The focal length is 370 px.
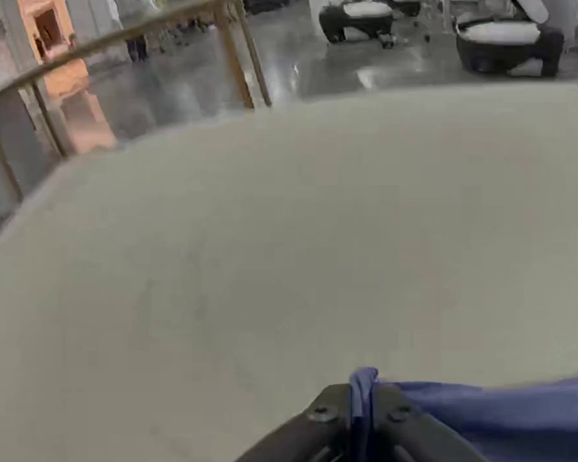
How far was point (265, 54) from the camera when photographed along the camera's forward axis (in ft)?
12.024

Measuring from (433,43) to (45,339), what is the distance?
132.17 inches

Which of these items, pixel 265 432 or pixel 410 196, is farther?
pixel 410 196

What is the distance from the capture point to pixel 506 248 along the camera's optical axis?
0.375m

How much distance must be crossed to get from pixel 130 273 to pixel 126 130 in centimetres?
275.2

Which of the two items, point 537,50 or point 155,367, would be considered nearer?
point 155,367

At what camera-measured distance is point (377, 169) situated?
0.563 meters

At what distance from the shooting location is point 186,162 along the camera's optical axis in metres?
0.744

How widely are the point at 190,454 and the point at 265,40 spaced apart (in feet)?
15.885

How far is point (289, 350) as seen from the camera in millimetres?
350

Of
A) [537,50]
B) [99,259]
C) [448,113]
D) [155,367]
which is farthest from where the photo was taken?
[537,50]

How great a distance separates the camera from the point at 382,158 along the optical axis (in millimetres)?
585

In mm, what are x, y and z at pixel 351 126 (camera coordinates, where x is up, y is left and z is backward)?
(210, -120, -710)

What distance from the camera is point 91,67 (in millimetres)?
6031

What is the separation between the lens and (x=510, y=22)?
183.5cm

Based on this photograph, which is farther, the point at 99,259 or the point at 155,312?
the point at 99,259

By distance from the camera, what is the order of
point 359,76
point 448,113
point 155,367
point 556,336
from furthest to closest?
point 359,76 → point 448,113 → point 155,367 → point 556,336

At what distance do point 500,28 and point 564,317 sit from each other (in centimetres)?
228.5

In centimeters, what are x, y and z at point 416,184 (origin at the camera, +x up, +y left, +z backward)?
(6.8, -18.3, -50.8)

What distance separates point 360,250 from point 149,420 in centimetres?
30.1

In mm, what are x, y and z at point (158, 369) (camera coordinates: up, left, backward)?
(-146, 145, -369)

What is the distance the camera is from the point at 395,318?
0.347 metres

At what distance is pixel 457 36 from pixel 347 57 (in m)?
1.068
